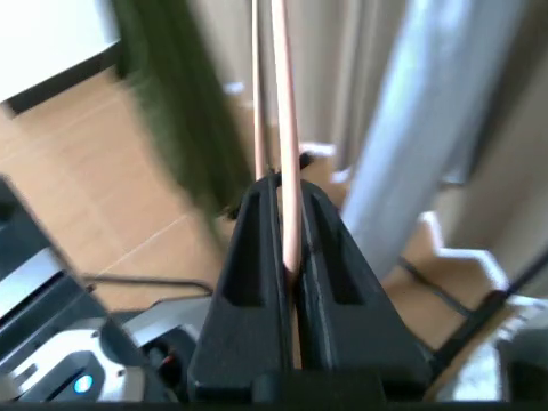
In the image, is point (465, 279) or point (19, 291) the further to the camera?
point (465, 279)

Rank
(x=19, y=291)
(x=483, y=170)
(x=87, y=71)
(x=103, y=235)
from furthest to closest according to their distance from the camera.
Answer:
(x=87, y=71) > (x=103, y=235) > (x=483, y=170) > (x=19, y=291)

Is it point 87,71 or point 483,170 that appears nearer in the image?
point 483,170

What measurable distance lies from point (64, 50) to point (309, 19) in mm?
1421

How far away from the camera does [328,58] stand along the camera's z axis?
40.71 inches

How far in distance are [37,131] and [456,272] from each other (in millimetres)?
1804

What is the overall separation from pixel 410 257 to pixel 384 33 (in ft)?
2.085

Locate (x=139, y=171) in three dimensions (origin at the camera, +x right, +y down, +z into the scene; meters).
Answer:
(-0.532, -0.133, 1.445)

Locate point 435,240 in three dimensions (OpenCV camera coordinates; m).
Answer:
(0.493, 0.107, 1.151)

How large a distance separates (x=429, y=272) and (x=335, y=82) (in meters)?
0.620

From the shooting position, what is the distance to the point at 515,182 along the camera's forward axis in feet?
2.956

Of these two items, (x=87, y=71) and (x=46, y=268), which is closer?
(x=46, y=268)

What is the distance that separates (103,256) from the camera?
4.114 feet

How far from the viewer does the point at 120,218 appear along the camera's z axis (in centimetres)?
133.2

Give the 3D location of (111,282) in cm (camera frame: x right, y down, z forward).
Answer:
(-54.0, 25.6, 120.0)

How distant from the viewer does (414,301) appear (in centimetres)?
106.3

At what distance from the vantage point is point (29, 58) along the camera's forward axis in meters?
1.697

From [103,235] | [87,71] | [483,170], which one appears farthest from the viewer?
[87,71]

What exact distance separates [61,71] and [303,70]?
4.473 feet

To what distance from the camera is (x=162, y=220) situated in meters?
1.305

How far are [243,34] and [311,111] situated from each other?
1.122 ft

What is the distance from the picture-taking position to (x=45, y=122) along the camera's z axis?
1685mm

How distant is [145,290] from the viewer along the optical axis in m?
1.173
